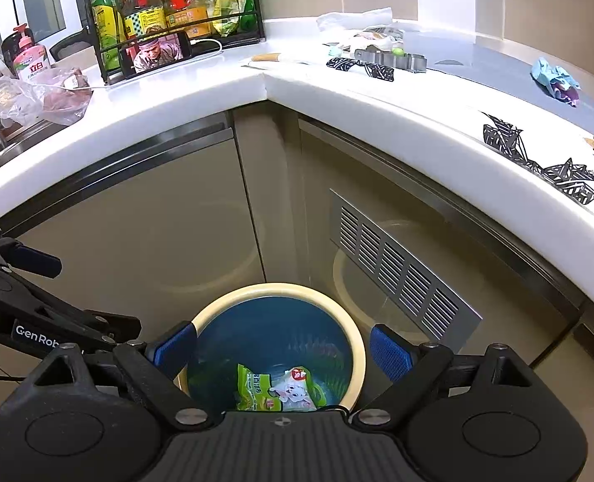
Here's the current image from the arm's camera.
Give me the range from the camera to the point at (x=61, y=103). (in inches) 18.4
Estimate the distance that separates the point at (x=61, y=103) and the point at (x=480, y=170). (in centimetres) 72.2
